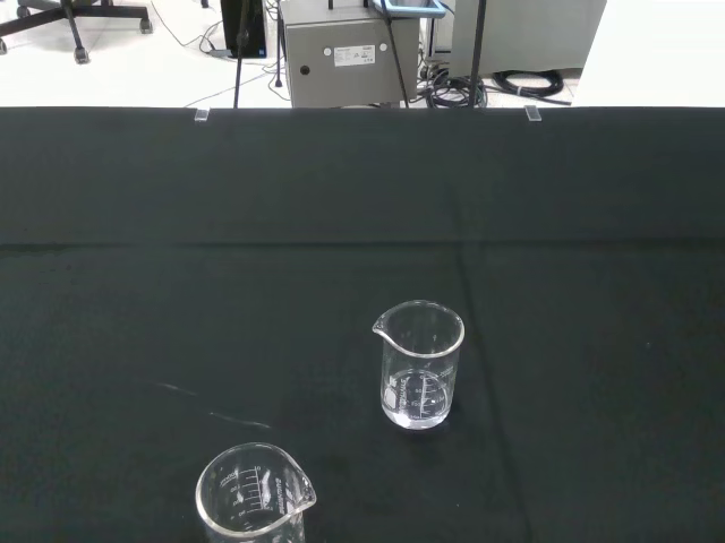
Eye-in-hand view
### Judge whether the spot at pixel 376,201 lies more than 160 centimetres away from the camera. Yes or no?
No.

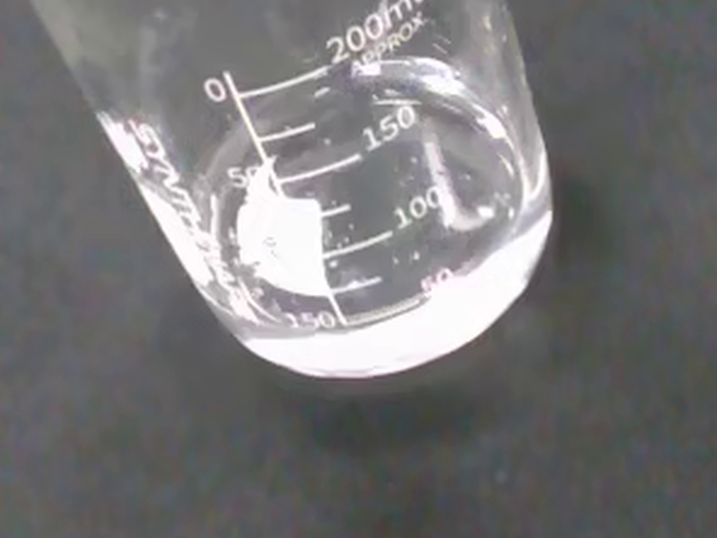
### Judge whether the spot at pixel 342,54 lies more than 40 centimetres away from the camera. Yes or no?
No.

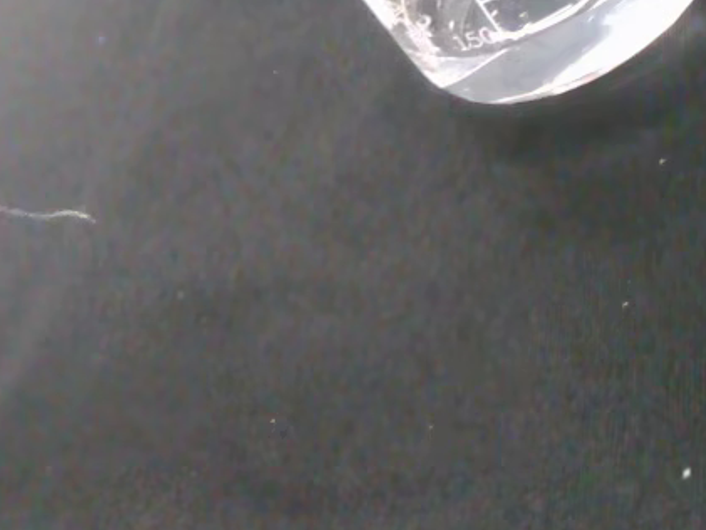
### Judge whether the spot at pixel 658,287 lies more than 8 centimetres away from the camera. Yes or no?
Yes.

